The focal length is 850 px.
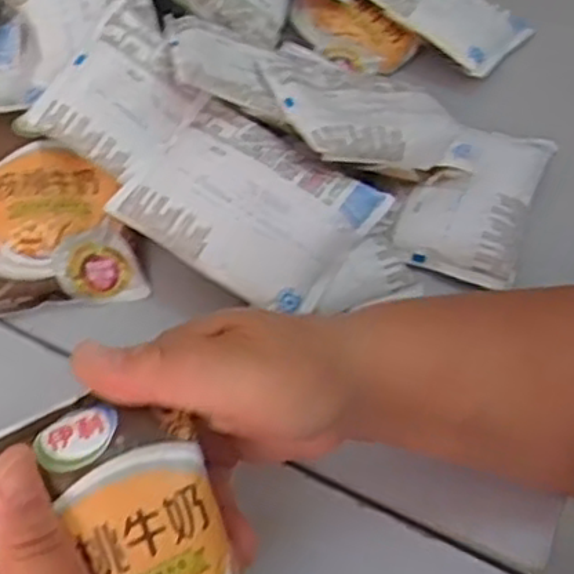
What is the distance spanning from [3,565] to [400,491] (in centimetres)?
21.1

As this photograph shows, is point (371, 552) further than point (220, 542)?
Yes

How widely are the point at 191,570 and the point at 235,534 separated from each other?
0.053 m

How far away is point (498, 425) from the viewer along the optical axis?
374 mm

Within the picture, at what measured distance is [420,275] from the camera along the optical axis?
0.502 m

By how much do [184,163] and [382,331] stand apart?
0.603 feet

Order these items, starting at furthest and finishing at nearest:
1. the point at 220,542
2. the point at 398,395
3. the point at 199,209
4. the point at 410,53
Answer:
1. the point at 410,53
2. the point at 199,209
3. the point at 398,395
4. the point at 220,542

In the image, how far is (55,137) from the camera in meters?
0.478

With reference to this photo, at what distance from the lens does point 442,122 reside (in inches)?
20.85

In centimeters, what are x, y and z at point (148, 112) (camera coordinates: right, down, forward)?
(-8.2, -10.3, 49.1)

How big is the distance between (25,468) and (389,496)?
0.204m

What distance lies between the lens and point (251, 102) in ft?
1.600

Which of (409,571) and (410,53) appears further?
(410,53)

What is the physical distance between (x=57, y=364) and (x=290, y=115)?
0.192 metres

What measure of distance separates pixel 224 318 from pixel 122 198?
0.180 metres

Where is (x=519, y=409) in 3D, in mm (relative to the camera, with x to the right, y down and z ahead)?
(93, 48, 371)

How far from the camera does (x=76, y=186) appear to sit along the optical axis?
0.492 metres

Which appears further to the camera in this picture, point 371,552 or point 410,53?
point 410,53

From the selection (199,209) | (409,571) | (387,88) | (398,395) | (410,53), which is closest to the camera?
(398,395)

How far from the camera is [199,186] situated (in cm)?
47.4

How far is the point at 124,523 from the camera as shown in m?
0.291

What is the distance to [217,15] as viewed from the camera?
0.550 metres

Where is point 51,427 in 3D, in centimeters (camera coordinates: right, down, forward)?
(-8.2, 4.9, 29.6)
